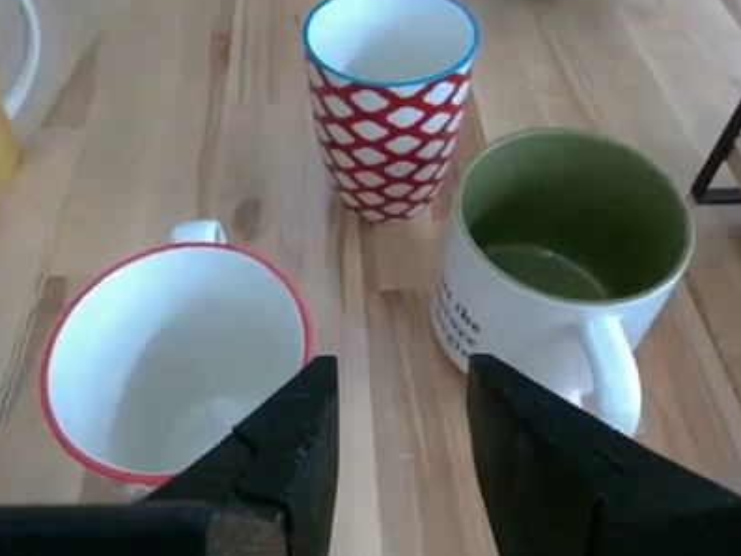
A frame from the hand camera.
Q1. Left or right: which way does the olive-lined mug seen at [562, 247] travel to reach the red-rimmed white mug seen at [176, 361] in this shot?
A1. left

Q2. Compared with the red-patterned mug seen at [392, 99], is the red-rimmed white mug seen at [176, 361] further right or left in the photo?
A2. left

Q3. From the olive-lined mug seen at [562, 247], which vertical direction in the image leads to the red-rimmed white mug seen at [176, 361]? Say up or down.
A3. down

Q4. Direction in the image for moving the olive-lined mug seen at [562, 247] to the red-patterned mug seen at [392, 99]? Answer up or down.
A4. up

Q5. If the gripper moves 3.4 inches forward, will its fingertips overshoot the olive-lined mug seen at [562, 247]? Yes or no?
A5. no

